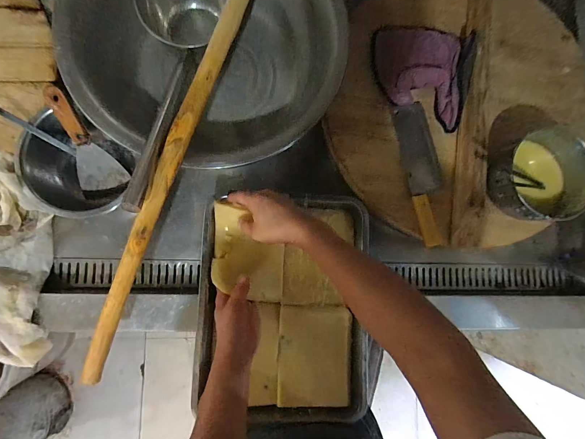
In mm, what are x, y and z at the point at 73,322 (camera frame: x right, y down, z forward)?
(-390, 183, 509)

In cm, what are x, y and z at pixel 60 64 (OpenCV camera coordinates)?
(-35.4, -23.7, 44.0)

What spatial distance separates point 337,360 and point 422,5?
708 mm

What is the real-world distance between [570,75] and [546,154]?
0.227 metres

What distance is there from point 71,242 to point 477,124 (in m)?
0.786

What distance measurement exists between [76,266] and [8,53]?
0.394 metres

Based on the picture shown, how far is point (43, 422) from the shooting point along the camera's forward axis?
1.048 metres

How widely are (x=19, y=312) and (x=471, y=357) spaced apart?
656mm

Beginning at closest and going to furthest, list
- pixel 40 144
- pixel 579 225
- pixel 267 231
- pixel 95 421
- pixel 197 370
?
pixel 267 231 → pixel 197 370 → pixel 40 144 → pixel 579 225 → pixel 95 421

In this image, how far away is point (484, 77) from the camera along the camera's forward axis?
1.788ft

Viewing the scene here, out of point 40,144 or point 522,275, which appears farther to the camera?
point 522,275

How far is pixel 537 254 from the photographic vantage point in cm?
64.6

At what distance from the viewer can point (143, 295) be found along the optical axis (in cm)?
51.1

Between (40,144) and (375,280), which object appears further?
(40,144)

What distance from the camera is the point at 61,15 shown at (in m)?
0.457

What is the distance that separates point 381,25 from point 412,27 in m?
0.063

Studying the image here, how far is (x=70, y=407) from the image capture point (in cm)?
118.3

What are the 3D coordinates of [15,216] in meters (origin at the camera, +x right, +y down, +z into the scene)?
(-0.474, -0.005, 0.491)

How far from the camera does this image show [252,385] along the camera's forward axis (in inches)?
19.04

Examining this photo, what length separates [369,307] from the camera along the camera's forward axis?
1.134 feet

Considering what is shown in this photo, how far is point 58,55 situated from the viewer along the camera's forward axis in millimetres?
442

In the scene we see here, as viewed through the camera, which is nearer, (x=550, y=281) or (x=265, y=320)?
(x=265, y=320)

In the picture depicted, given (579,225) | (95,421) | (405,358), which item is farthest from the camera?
(95,421)
